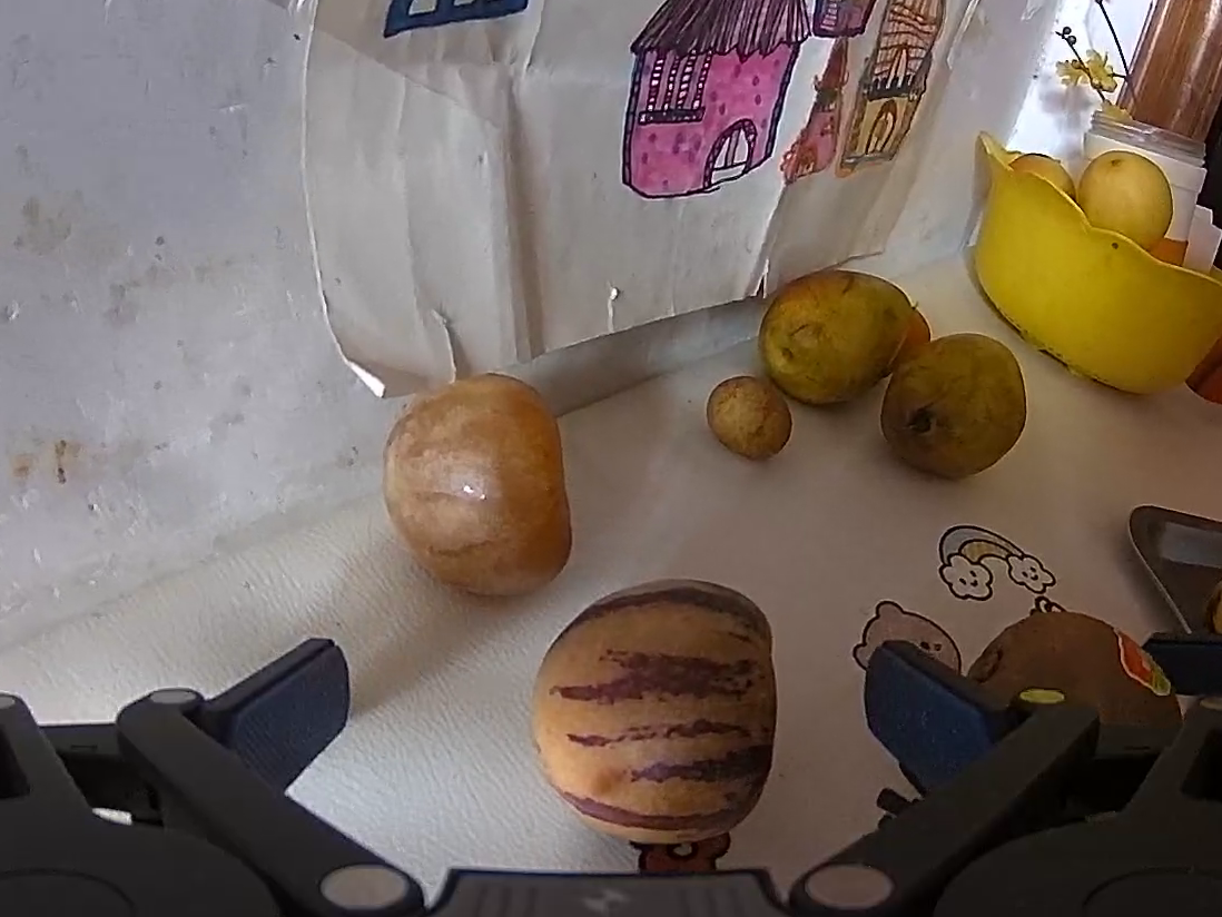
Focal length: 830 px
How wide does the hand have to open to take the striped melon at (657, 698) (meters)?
0.042 m
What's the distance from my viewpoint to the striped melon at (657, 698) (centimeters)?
13.1 cm
